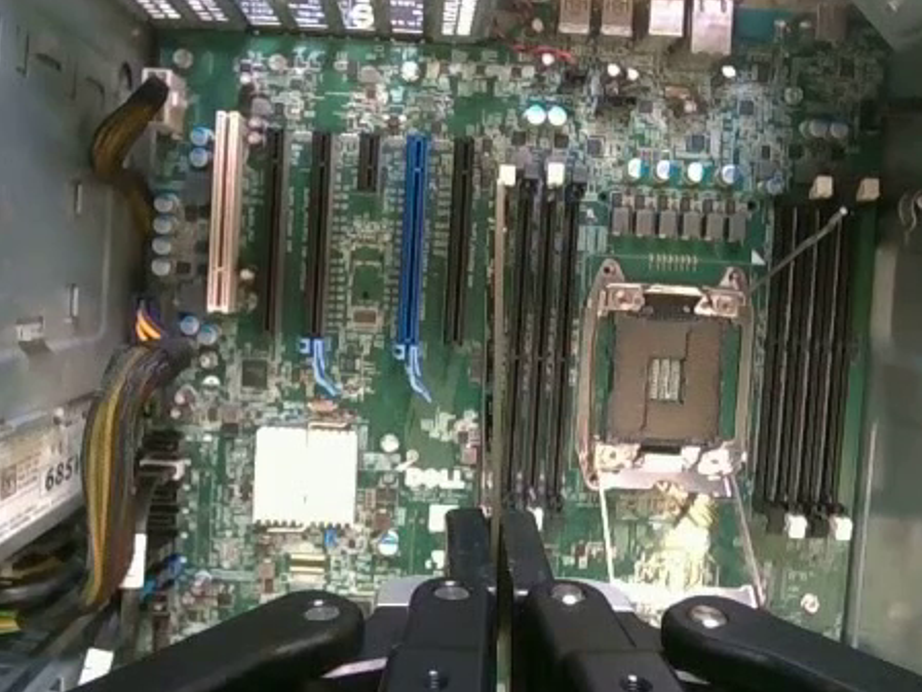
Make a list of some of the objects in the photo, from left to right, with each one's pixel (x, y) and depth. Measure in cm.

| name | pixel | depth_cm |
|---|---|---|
| black yellow cable bundle | [113, 426] | 27.5 |
| black yellow cable bundle | [116, 136] | 28.5 |
| green motherboard | [329, 426] | 35.2 |

